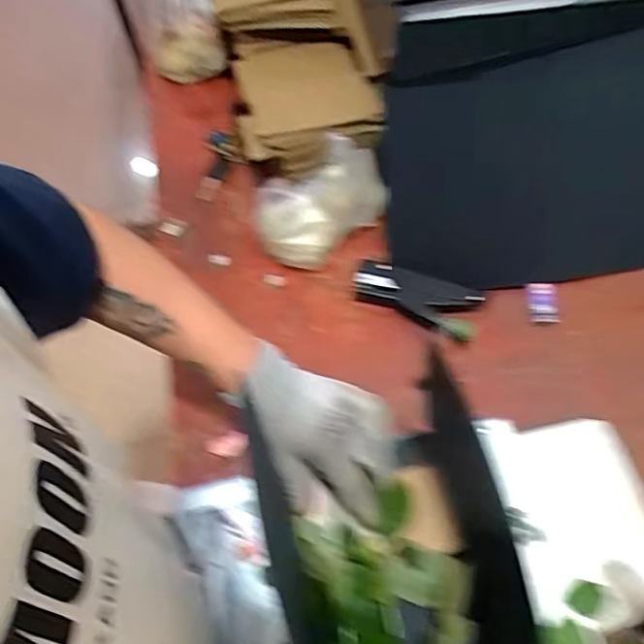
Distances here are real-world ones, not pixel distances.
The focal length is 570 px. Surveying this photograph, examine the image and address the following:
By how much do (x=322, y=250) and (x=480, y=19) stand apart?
0.322 metres

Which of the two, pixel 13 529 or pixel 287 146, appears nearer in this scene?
pixel 13 529

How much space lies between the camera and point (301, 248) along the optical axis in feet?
2.177

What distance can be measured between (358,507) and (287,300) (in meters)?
0.288

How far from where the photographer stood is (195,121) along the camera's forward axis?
2.779ft

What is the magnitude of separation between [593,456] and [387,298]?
269mm

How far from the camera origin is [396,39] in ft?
2.089

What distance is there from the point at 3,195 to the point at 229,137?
0.509 m

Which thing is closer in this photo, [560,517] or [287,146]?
[560,517]

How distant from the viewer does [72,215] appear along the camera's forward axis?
40.0 cm

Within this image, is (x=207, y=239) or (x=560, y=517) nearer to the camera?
(x=560, y=517)

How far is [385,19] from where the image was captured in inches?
25.37

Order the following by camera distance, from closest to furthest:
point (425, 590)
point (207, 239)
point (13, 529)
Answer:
point (13, 529) → point (425, 590) → point (207, 239)

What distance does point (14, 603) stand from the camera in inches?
8.35

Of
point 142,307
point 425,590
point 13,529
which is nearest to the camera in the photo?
point 13,529

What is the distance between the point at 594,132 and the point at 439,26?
299 mm

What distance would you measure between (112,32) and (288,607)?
1571mm

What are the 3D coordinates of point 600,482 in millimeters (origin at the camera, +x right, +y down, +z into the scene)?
(263, 152, 535)

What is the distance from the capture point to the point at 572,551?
1.646 feet

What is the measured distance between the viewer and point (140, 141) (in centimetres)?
192.1

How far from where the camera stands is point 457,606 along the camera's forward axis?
0.479m

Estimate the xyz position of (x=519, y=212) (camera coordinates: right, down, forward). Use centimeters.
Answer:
(33.2, -18.3, 95.2)

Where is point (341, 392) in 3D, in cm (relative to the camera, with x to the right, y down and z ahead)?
(1.7, 6.1, 49.4)
